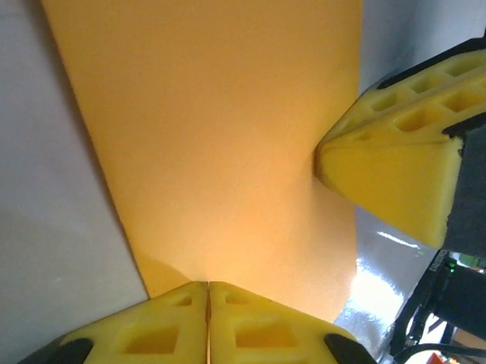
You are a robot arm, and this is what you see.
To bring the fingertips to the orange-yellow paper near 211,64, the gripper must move 0 mm to the right, 60 mm up and 6 mm forward.
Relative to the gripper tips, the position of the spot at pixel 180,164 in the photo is higher.
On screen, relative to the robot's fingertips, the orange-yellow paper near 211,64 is higher.
